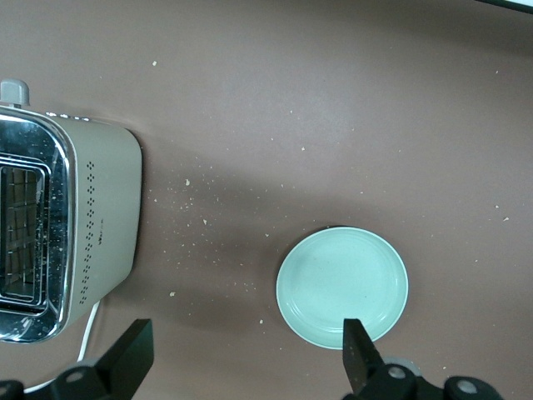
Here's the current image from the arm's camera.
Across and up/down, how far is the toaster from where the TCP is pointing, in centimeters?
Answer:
Left: 18.5 cm and up: 8.3 cm.
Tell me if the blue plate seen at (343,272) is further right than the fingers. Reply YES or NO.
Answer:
YES.
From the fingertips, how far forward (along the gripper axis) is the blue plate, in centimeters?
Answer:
33.5 cm.
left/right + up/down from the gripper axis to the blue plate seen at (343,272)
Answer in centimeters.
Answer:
Right: 12.6 cm and down: 7.6 cm.
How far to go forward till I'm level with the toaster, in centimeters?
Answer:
15.9 cm.
